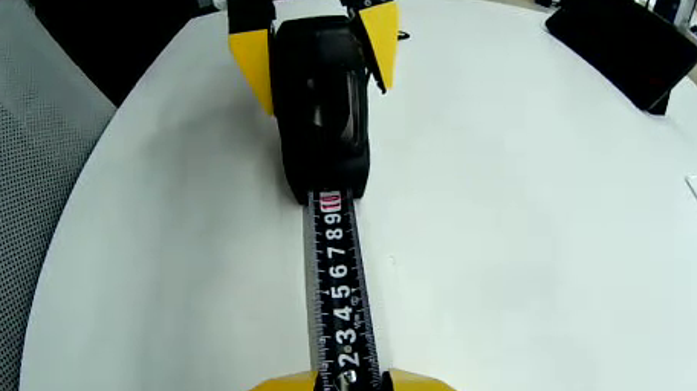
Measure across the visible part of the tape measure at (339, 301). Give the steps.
Real span ≈ 2.2 cm
Endpoints: (314, 305), (367, 298)
Span in pixels = √((367 - 314)² + (305 - 298)²) = 53 px
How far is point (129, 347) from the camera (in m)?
0.13
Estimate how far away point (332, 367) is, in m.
0.12
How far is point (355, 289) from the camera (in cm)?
13.6
